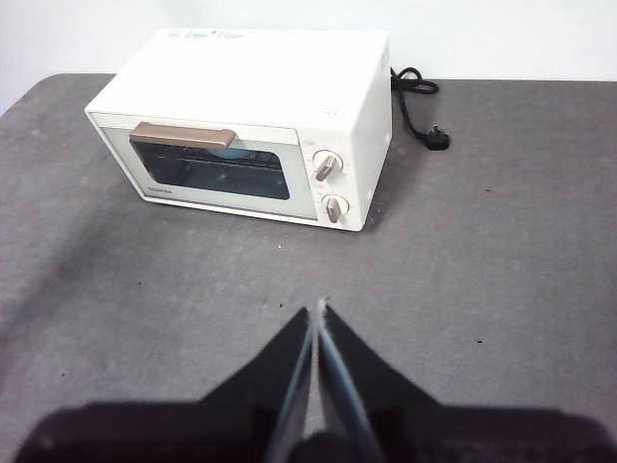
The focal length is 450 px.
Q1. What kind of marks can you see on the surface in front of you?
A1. Small scattered specks

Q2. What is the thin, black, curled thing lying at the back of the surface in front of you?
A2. It is a power cord with a plug on its end.

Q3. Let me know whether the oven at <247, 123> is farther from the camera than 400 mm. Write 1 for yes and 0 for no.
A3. 1

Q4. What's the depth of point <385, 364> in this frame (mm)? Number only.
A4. 93

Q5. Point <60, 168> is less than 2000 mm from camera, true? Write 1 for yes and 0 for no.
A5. 1

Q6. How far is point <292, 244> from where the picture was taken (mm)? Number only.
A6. 651

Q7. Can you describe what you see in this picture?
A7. A white toaster oven with two knobs sits on a dark grey surface against a white background, with my gripper blurred at the bottom of the view.

